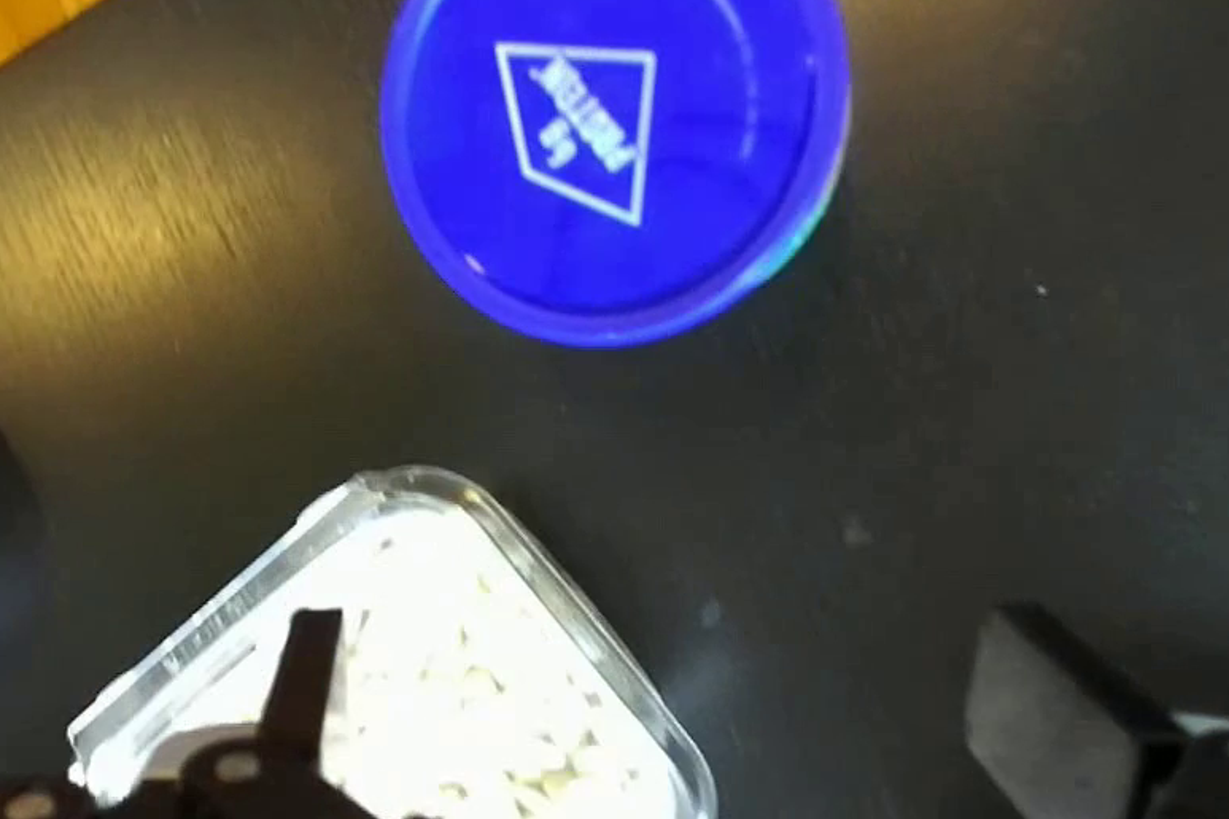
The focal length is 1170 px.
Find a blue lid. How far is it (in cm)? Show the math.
Position in the image: (619, 61)
Edges: (383, 139), (845, 139)
Apparent size = 845 - 383 = 462 px
Real size ~ 10.9 cm
Depth = focal length * real size / apparent size = 1170 * 10.9 / 462 = 27.6 cm
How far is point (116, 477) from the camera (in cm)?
43.1
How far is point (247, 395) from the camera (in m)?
0.403
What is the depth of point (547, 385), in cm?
36.7
